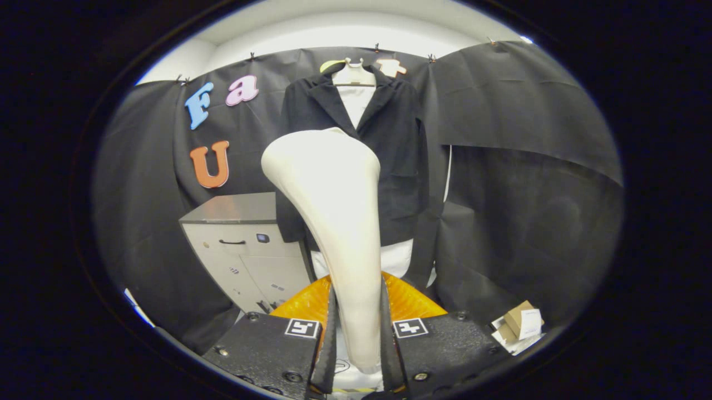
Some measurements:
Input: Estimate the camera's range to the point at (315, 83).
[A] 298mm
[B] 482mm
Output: [A]
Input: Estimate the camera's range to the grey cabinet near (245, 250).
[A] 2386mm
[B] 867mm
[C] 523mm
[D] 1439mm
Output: [C]
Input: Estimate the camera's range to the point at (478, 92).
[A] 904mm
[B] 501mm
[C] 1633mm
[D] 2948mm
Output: [B]
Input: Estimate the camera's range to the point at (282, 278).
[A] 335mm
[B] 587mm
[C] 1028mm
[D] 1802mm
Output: [B]
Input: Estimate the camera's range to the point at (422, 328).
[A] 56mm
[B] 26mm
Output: [A]
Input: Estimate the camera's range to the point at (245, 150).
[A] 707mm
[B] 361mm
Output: [A]
